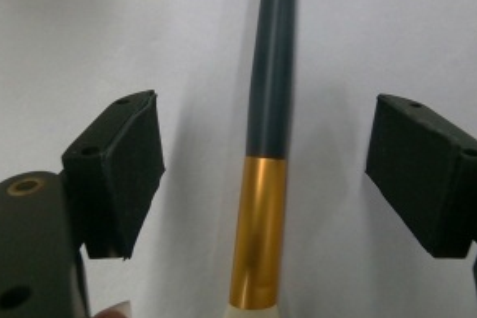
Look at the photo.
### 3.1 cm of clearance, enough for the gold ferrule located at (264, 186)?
Yes

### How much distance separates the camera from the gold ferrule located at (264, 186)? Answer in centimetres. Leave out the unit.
10.7

